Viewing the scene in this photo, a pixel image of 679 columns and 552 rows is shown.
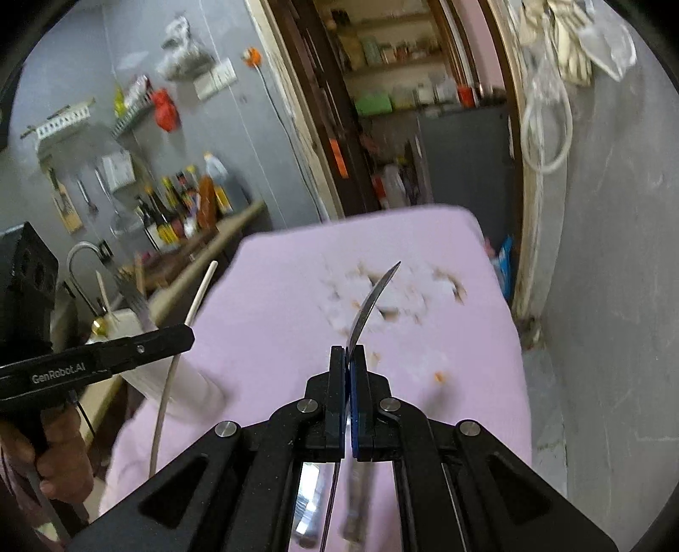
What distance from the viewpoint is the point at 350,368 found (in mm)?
104

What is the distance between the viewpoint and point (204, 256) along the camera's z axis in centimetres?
62.8

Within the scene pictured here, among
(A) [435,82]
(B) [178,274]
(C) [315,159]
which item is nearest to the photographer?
(B) [178,274]

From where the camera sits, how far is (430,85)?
1.42m

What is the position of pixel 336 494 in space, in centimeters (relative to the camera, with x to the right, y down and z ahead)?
(-0.4, 16.4, 15.8)

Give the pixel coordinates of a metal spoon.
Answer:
(376, 293)

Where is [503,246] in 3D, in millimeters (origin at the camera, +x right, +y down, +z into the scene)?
(773, -194, 1062)

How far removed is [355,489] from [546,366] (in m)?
1.05

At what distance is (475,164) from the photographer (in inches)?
37.10

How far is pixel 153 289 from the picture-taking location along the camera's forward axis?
571mm

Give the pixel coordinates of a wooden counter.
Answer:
(204, 263)

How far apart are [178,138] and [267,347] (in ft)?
3.12

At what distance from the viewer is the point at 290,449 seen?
2.33 inches

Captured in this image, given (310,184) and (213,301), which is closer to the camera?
(213,301)

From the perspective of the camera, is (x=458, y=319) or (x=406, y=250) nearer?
(x=458, y=319)

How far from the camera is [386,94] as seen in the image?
56.28 inches

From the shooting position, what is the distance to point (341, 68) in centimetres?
137.2

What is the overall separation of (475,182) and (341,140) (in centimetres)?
81.0

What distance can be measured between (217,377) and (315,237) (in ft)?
1.01
